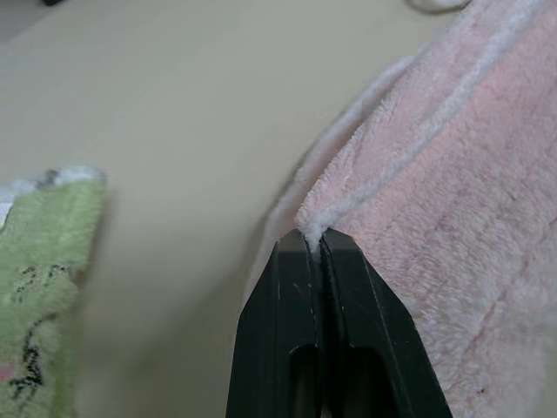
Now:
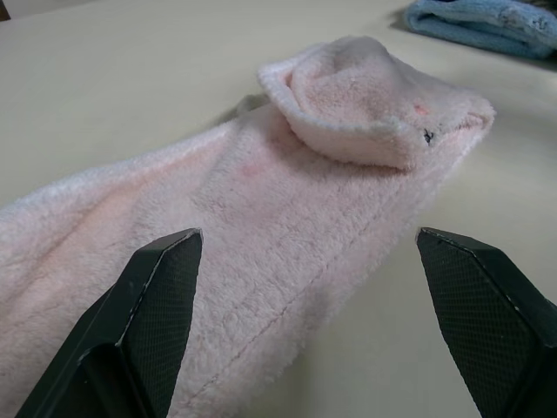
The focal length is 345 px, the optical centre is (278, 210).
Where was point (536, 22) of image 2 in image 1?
out of view
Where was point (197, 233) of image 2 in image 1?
on the gripper
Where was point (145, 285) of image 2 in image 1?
on the gripper
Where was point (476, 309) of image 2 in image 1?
on the gripper
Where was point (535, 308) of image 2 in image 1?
on the gripper
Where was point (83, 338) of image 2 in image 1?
on the gripper
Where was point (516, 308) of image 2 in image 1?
on the gripper
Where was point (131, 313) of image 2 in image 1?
on the gripper
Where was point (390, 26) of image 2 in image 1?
out of view
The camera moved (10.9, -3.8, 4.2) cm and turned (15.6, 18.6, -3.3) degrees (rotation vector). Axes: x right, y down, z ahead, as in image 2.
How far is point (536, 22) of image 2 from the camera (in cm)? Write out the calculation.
In image 1: out of view, so can't triangulate
Estimated depth: about 31.8 cm
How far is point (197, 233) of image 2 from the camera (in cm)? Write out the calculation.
In image 1: it moves with the camera, so can't triangulate
Estimated depth: about 9.9 cm
